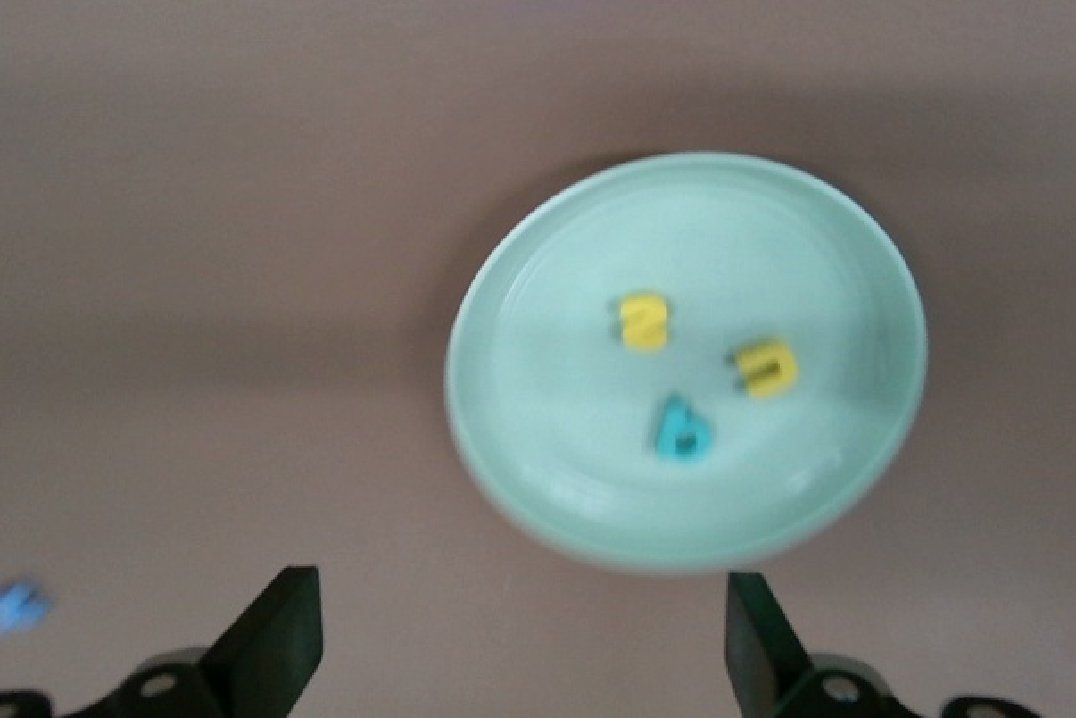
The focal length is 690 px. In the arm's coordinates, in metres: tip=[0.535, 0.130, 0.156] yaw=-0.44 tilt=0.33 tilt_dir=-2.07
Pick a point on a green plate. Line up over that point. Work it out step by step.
Green plate: pixel (536, 368)
Going straight down, the gripper lands at: (552, 328)
Gap right in the picture ~ -0.007 m
Gap up in the picture ~ -0.020 m
Picture right, in the arm's axes = (cos(yaw), sin(yaw)) = (cos(-0.44), sin(-0.44)) = (0.905, -0.426)
Picture up, in the arm's axes = (-sin(yaw), cos(yaw)) = (0.426, 0.905)
Move = gap right * picture right + gap up * picture up = -0.007 * (0.905, -0.426) + (-0.020) * (0.426, 0.905) = (-0.015, -0.015) m
Target = tip + move = (0.535, 0.130) + (-0.015, -0.015) = (0.520, 0.115) m
Length of the move = sqrt((-0.015)**2 + (-0.015)**2) = 0.021 m
Lined up before the move (within 0.02 m)? 0.021 >= 0.02, so no
